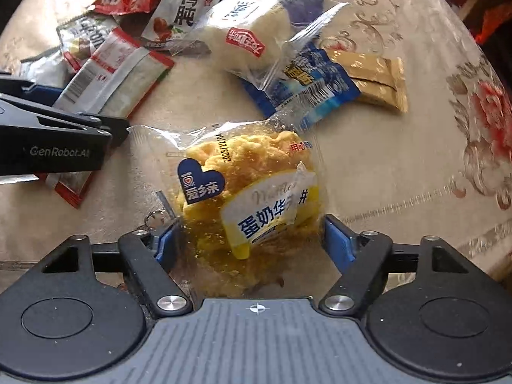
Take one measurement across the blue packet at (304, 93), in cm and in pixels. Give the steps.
True span ≈ 4.3 cm
Opposite edges: (287, 65), (320, 119)
Apparent span = √((320 − 287)² + (119 − 65)²) = 63 px
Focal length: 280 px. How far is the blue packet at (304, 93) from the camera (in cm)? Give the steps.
Distance = focal length × true span / apparent span = 280 × 4.3 / 63 = 19.1 cm
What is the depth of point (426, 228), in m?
0.166
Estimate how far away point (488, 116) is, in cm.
19.7
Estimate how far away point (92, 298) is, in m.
0.052
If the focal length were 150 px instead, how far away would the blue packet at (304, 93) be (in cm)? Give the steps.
Distance = focal length × true span / apparent span = 150 × 4.3 / 63 = 10.2 cm
